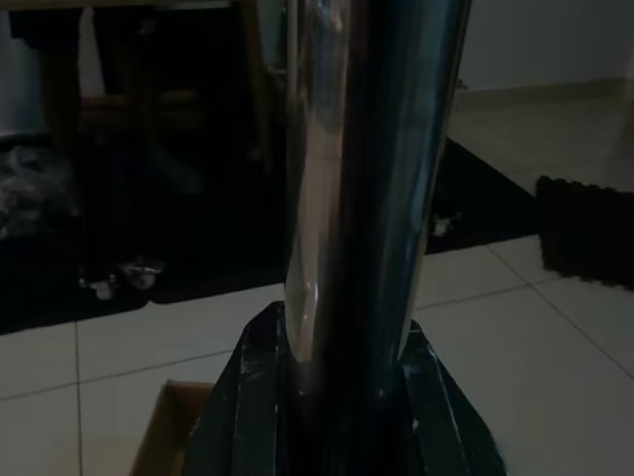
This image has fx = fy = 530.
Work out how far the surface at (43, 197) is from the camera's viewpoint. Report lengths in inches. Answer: It's roughly 52 inches from the lens.
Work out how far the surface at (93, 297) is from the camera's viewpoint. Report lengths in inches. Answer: It's roughly 45 inches from the lens.
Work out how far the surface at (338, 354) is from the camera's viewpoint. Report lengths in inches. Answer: It's roughly 3 inches from the lens.
